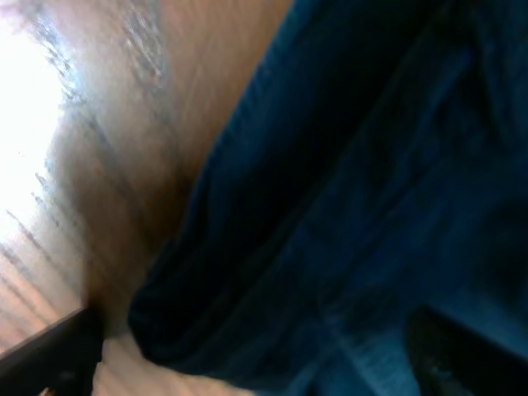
[request] You're trying to reach the navy cloth @ 398,194. Move left or right? Answer in JSON.
[reply] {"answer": "right"}
[request] How far ahead, along the approach direction, is the navy cloth @ 398,194 from the gripper fingers (centimeters)? Answer in JSON.
[reply] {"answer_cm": 0.8}
[request] up/down in my cam frame to face the navy cloth @ 398,194
Answer in JSON.
[reply] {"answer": "up"}
